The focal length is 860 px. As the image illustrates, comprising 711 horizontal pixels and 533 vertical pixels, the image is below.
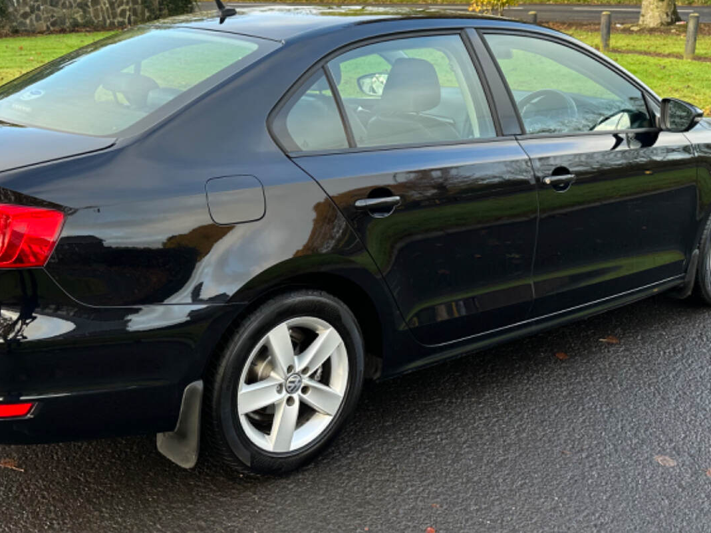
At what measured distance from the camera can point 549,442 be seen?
3494 millimetres

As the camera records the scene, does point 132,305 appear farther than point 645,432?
No

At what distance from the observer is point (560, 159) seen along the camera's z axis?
3.79 m

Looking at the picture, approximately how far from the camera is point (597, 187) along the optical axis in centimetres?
396

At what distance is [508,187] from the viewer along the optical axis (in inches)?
141

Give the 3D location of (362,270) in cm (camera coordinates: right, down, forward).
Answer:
(2, 1, 312)

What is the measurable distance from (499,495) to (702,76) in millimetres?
12543

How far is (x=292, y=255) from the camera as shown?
2.87 meters

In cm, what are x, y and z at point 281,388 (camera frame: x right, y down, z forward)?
(-26, 43, 302)

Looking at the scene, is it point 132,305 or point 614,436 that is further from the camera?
point 614,436

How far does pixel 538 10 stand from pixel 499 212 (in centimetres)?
2705

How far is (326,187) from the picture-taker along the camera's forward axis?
299 cm

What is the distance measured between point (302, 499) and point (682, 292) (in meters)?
2.74

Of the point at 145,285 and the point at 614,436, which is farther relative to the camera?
the point at 614,436

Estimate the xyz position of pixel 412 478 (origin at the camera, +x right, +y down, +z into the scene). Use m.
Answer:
(0.20, 0.77, 3.20)

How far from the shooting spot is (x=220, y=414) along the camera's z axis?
284cm

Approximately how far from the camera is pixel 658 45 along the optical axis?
19.2m

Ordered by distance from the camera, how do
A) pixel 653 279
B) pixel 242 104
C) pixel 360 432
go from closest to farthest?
pixel 242 104
pixel 360 432
pixel 653 279

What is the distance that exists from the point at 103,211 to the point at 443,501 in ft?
5.07

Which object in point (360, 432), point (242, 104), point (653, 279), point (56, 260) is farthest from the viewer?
point (653, 279)

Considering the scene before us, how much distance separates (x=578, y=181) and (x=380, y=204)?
45.3 inches

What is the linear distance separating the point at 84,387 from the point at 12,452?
88 centimetres

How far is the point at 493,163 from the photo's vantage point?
3548 millimetres
